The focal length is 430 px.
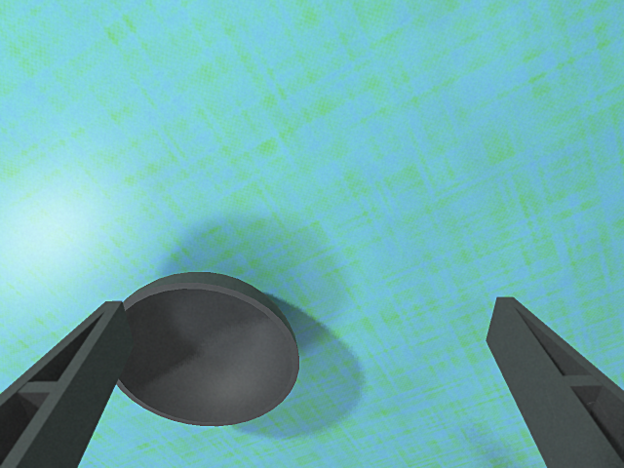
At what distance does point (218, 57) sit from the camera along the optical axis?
0.521ft

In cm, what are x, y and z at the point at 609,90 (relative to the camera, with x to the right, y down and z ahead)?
(11.4, -5.5, 16.5)

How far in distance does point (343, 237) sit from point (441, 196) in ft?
0.15

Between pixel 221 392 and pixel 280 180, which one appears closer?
pixel 280 180

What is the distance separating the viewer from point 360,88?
0.539 ft

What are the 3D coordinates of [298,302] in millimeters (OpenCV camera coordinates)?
(-7, 34, 214)

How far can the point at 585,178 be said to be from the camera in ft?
0.60

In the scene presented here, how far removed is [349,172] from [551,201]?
89 mm

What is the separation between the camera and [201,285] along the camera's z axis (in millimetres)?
172

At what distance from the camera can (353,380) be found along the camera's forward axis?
0.24m

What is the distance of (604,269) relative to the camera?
0.674ft

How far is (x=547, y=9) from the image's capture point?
0.15 m

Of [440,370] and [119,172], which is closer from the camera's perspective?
[119,172]

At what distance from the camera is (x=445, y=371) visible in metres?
0.24

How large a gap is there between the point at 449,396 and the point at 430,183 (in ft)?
0.44

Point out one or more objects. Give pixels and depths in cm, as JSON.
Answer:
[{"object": "bowl", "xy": [208, 350], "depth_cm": 22.4}]

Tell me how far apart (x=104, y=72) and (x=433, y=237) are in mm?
150

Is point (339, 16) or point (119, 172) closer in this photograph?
point (339, 16)
